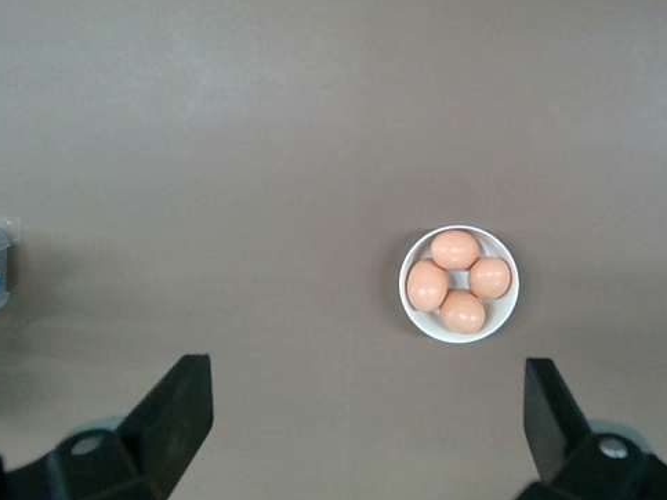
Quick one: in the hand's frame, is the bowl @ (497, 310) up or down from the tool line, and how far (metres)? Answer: It's 0.119 metres down.
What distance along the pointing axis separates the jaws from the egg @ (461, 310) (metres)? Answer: The egg @ (461, 310): 0.353 metres.
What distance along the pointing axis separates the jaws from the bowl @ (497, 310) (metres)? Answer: The bowl @ (497, 310): 0.361 metres.
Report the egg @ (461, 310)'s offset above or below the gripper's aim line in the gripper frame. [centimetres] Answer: Move 11.6 centimetres down.
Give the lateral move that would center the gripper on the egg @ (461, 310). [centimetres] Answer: Approximately 6.7 centimetres to the right.
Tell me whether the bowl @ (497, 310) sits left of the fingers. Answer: no
